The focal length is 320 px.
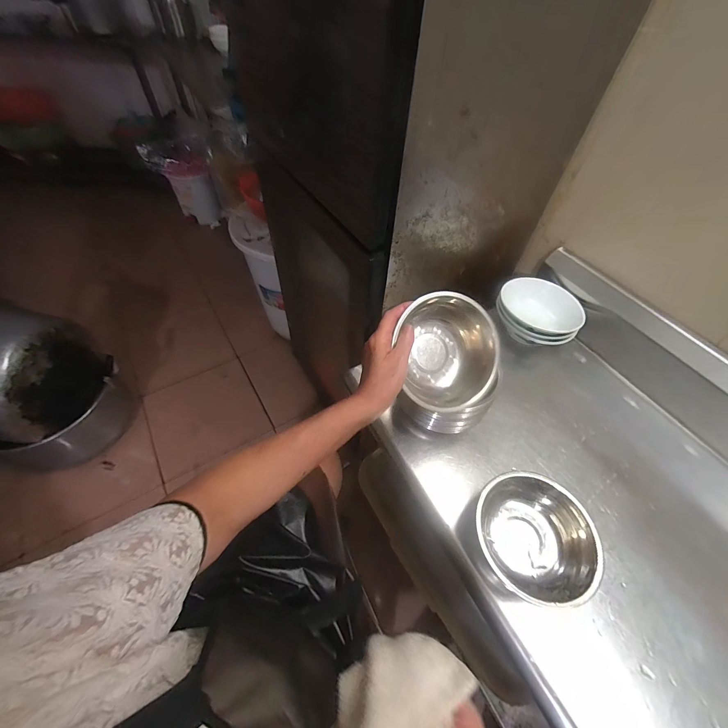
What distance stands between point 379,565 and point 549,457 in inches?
28.95

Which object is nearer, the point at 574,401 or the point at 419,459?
the point at 419,459

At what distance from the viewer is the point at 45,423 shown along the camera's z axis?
927 millimetres

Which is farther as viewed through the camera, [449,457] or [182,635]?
[449,457]

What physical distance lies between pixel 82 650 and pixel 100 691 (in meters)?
0.02

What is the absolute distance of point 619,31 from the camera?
46.8 centimetres

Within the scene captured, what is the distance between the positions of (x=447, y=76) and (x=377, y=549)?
114.7 cm

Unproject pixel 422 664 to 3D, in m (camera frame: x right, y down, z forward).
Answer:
(0.046, 0.236, 0.252)

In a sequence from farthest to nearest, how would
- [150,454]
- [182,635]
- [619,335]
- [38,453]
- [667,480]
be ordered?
[150,454] > [38,453] > [619,335] > [667,480] > [182,635]

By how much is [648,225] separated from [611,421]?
1.108 ft

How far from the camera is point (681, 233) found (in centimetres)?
51.0

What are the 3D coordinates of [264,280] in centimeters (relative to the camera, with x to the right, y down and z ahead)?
(-39.2, -32.8, 127.1)

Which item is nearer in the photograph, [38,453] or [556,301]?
[556,301]

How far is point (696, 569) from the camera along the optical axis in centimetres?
44.2

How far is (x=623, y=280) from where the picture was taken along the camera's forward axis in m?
0.60

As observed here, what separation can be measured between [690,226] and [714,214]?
28mm

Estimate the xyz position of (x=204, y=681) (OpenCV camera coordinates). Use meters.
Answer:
(-0.097, 0.192, 0.195)

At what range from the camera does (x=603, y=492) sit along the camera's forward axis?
1.617ft

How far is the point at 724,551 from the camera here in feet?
1.49

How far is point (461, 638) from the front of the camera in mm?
648

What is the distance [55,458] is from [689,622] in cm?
152.4

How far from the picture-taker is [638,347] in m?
0.61

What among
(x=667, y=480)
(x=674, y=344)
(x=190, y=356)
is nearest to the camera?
(x=667, y=480)
